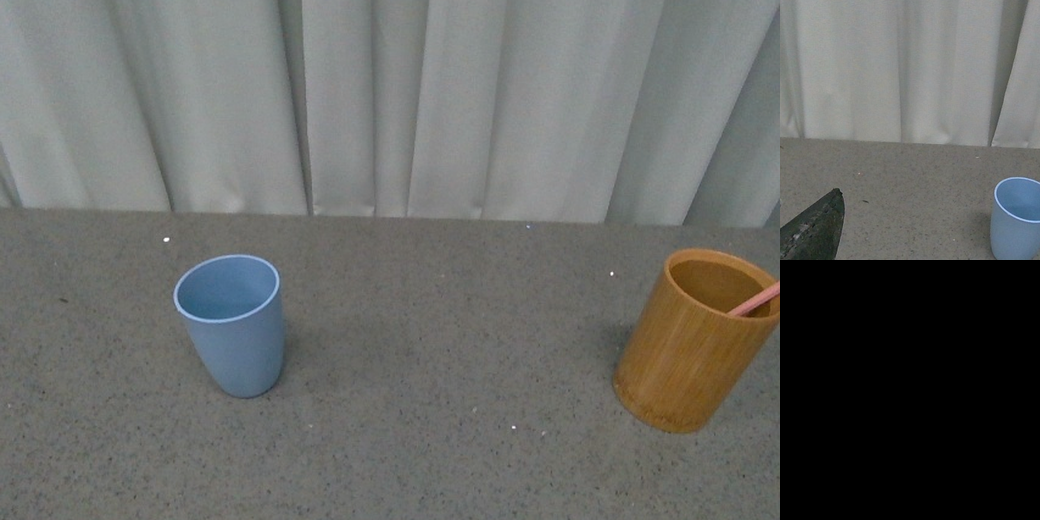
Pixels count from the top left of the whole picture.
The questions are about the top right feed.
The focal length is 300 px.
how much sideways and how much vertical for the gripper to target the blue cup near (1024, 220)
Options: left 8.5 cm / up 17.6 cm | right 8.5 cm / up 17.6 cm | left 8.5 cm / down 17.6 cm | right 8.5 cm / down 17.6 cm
right 8.5 cm / down 17.6 cm
